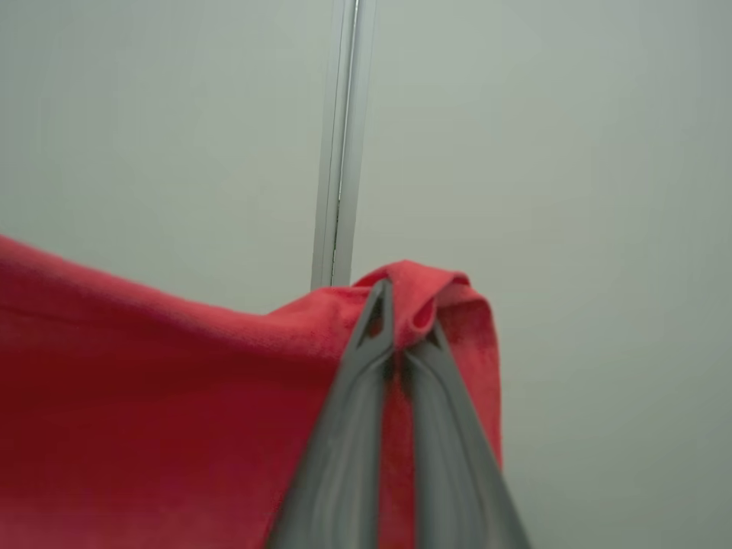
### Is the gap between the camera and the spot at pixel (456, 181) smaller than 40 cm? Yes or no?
no

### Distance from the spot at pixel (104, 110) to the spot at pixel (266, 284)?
Approximately 41.5 cm.

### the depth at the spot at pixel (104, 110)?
The camera is 67.8 cm from the spot at pixel (104, 110).

